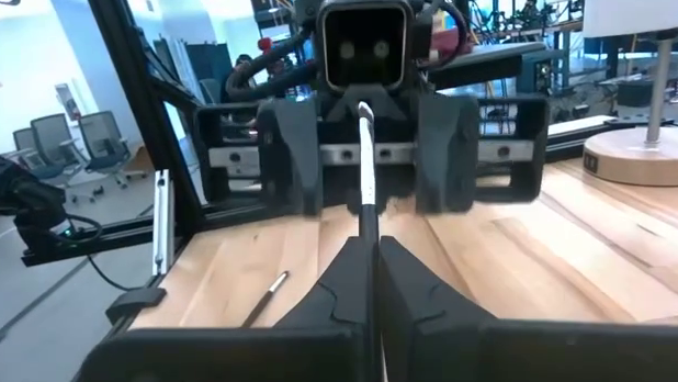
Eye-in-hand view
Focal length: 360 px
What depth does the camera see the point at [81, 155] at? 375.2 centimetres or so.
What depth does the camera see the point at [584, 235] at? 34.9 centimetres or so.
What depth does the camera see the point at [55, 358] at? 150.2 centimetres or so.
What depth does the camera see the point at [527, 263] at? 32.7 centimetres or so.
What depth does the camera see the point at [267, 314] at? 33.1 centimetres or so.
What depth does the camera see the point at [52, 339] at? 163.6 centimetres or so.
